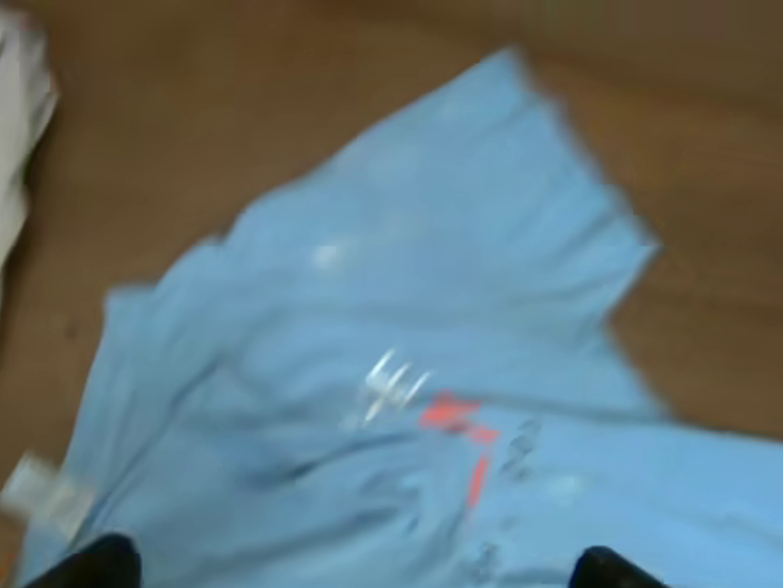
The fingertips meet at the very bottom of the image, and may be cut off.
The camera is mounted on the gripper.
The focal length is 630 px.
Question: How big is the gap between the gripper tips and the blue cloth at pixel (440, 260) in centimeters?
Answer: 33.2

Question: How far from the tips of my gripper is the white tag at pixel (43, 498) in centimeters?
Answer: 31.2

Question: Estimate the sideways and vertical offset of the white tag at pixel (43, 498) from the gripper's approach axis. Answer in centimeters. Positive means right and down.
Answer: (-17.6, 15.7)

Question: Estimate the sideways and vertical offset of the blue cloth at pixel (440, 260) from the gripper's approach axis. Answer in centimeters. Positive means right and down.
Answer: (5.4, 5.7)

